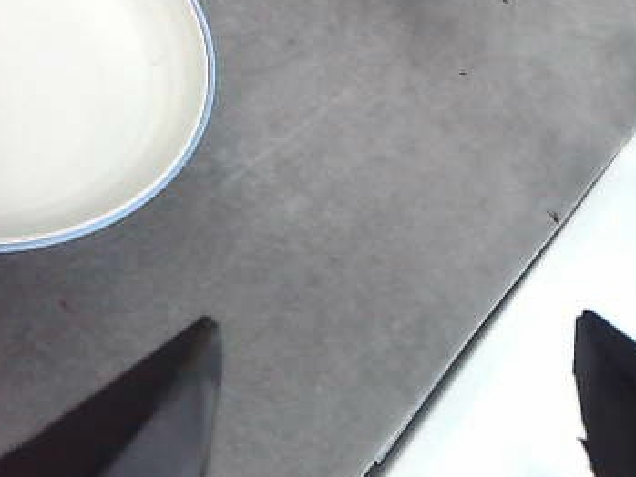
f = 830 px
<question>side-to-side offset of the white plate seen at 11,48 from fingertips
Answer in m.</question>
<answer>0.17 left</answer>
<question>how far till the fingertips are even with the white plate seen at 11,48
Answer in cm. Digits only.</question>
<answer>26</answer>
